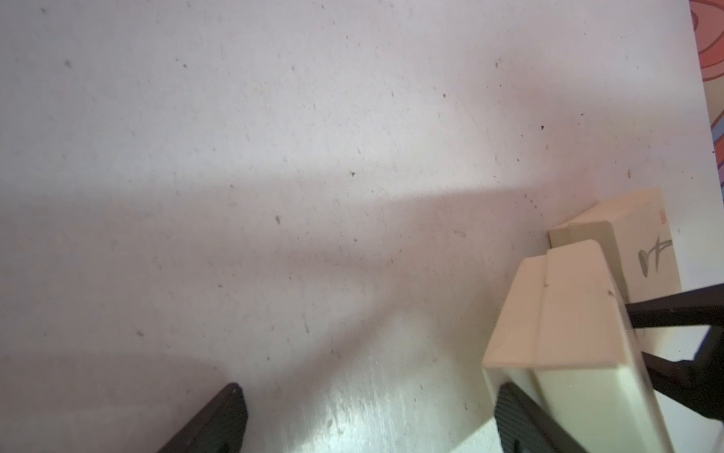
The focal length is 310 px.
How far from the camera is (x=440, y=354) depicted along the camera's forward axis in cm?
14.2

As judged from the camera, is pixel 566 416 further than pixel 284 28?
No

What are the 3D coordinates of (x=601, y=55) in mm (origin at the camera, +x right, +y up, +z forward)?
(208, 139, 262)

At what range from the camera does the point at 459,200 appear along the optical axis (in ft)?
0.503

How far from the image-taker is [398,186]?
0.135 meters

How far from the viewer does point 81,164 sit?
0.084 meters

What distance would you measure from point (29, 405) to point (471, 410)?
16.0 cm

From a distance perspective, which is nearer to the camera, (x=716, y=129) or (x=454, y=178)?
(x=454, y=178)

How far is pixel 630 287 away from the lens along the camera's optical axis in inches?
6.75

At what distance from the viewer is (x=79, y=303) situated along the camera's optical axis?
0.082 meters

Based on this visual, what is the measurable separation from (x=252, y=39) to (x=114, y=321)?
0.310ft

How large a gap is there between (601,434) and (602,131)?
0.247 metres

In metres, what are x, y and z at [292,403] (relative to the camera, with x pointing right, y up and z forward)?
(-0.024, -0.058, 0.107)

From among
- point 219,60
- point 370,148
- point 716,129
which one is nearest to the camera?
point 219,60

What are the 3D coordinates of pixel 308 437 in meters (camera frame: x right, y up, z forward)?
(-0.019, -0.071, 0.109)

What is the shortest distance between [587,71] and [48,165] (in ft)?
1.073

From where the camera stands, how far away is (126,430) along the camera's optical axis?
0.085 meters

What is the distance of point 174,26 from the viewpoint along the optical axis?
98 mm

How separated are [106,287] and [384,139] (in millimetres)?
106

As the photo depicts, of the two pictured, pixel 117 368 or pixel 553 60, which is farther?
pixel 553 60

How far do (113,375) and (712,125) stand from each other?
2.460 feet

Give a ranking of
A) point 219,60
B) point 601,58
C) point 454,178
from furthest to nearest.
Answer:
point 601,58
point 454,178
point 219,60

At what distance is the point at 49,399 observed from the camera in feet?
0.257
